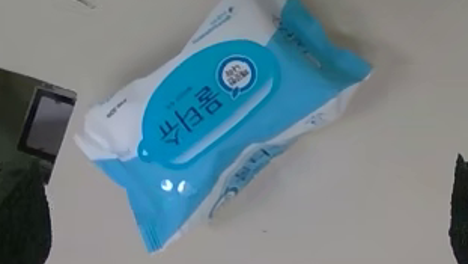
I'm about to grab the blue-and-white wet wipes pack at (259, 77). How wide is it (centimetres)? 7.6
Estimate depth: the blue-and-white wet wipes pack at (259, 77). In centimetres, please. 29.3
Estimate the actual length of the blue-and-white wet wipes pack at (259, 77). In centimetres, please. 13.8
